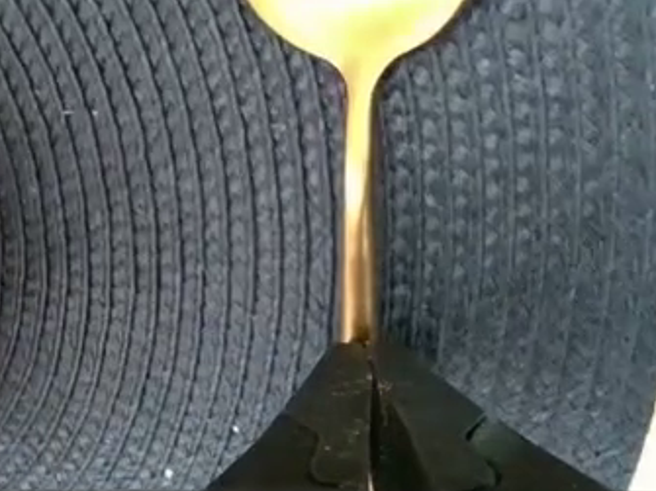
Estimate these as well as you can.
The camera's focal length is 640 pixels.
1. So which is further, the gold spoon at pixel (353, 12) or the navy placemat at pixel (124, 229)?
navy placemat
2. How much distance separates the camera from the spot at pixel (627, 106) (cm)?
9.8
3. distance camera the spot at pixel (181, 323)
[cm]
12.6
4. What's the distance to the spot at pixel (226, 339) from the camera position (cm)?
12.4
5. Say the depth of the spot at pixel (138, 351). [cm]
13.0
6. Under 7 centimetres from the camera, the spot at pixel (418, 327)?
No.
